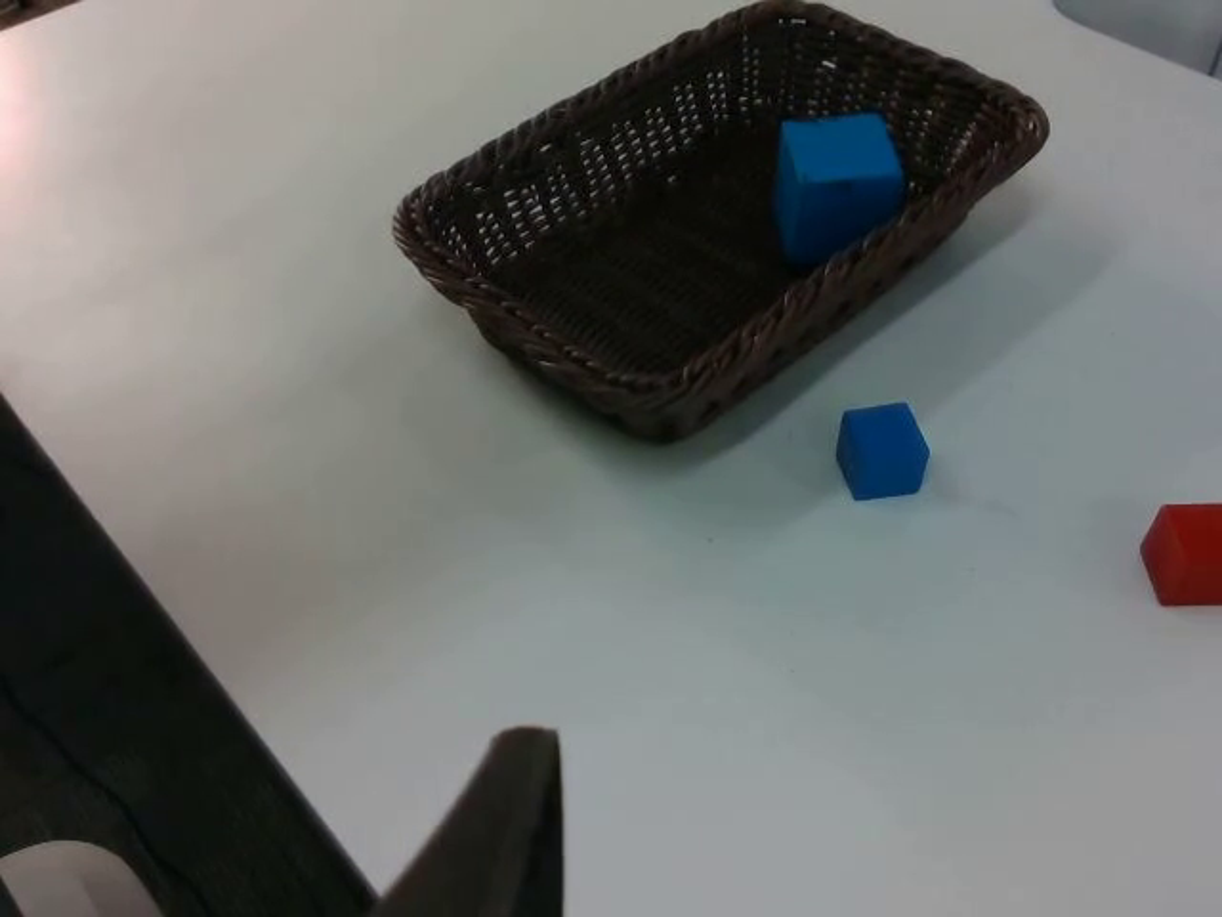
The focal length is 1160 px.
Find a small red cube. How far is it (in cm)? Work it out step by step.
Pixel: (1180, 549)
Endpoints: (1181, 505), (1181, 604)
Size in pixels = 604 - 505 = 99 px
Real size ≈ 3.8 cm
Distance from the camera = focal length × real size / size in pixels = 1160 × 3.8 / 99 = 44.5 cm
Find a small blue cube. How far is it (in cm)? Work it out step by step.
Pixel: (881, 447)
Endpoints: (837, 458), (927, 444)
Size in pixels = √((927 - 837)² + (458 - 444)²) = 91 px
Real size ≈ 3.9 cm
Distance from the camera = focal length × real size / size in pixels = 1160 × 3.9 / 91 = 49.7 cm
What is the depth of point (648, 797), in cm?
41.6
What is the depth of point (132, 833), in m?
1.26
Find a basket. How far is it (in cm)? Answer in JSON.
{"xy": [604, 239], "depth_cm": 60.6}
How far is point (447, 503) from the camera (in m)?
0.51
